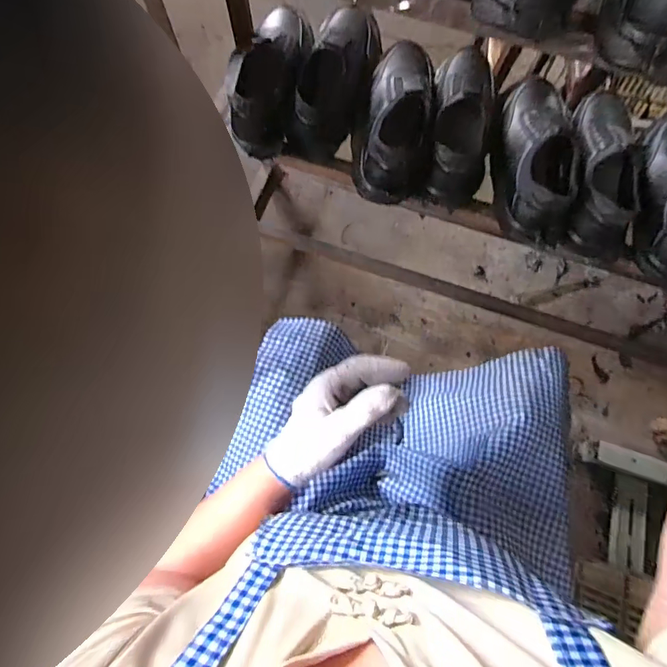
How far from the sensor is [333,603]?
0.270m

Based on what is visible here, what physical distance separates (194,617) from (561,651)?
0.232 m

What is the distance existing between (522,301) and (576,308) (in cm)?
15.7

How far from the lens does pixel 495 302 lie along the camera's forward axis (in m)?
1.065

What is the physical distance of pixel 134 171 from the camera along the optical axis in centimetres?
67.4

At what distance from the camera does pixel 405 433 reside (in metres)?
0.686

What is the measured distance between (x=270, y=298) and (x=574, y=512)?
0.992m

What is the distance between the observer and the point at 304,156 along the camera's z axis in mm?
701

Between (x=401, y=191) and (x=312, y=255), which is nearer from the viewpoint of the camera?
(x=401, y=191)

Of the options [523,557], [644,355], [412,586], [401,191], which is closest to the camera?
[412,586]

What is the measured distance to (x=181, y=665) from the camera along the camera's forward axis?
0.242 metres

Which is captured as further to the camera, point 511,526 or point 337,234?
point 337,234

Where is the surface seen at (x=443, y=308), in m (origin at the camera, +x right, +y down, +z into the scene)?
(0.307, -0.070, 1.189)

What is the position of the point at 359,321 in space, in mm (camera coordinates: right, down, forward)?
(73, -35, 1203)

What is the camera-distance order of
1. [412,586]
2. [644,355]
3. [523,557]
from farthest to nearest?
1. [644,355]
2. [523,557]
3. [412,586]

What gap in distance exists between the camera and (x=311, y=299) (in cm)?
121.7

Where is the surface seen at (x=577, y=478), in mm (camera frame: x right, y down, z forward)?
(645, 383, 1125)

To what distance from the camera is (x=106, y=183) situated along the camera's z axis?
639 mm

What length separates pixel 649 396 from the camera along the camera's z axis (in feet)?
3.710

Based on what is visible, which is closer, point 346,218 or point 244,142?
point 244,142

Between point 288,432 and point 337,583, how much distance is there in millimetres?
141

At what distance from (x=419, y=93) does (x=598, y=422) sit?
36.99 inches

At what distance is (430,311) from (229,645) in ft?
3.318
